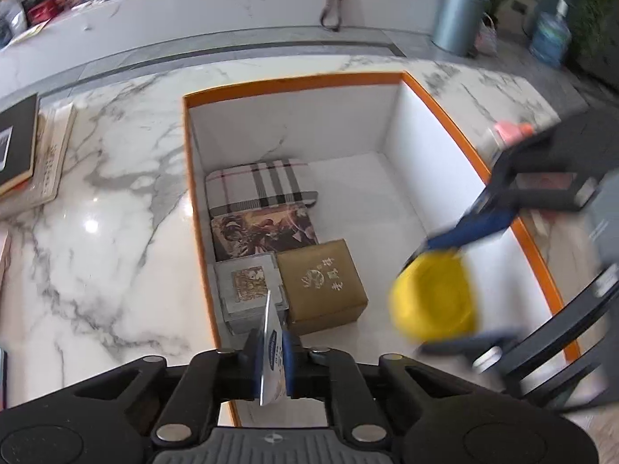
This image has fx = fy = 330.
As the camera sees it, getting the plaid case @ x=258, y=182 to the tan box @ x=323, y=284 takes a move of 50 millimeters right, 90 millimeters down and 73 millimeters back.
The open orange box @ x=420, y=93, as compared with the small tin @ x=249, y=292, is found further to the right in the image.
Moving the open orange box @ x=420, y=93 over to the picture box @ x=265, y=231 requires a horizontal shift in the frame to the left.
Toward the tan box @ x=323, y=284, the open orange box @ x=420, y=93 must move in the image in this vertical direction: down.
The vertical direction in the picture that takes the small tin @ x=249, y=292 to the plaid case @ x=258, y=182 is up.
